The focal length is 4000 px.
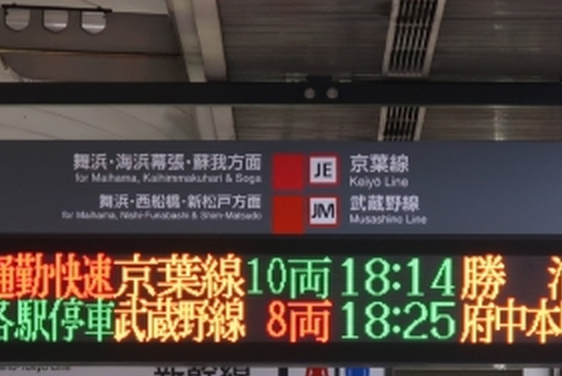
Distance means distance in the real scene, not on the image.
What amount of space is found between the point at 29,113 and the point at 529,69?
4.53 meters

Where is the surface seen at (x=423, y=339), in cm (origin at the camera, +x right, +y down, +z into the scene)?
(41, 43, 1150)

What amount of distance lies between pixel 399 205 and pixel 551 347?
0.60 m

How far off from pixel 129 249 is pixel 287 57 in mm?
890

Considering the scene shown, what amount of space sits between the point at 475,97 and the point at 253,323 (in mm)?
1006

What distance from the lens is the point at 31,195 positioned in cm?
1146

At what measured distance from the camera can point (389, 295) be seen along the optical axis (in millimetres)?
11467

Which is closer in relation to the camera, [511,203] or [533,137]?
[511,203]

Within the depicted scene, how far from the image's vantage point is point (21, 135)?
17187 millimetres

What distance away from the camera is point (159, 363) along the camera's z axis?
11697mm

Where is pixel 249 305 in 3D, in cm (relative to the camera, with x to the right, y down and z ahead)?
(-9, 34, 1155)

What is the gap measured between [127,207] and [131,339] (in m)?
0.42

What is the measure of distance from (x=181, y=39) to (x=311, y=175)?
0.56 m

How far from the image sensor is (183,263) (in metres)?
11.6

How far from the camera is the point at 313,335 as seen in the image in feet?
37.9

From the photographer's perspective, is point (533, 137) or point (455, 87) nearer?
point (455, 87)

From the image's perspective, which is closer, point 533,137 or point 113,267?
point 113,267

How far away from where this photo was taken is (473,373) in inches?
850

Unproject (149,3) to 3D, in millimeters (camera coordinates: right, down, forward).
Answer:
(-466, -653, 14128)

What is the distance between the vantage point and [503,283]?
11.4 m

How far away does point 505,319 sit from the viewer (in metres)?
11.5
